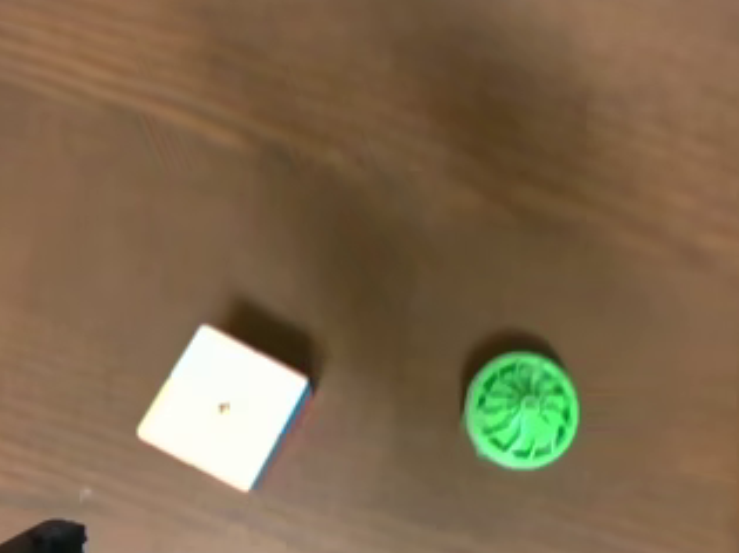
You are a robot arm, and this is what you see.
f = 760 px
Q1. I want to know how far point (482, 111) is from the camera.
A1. 40.2 cm

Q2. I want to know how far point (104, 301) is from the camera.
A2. 36.9 cm

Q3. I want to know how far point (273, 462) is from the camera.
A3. 35.2 cm

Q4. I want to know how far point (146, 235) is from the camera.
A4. 37.8 cm

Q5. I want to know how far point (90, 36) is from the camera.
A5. 40.4 cm

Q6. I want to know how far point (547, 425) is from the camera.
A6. 33.4 cm

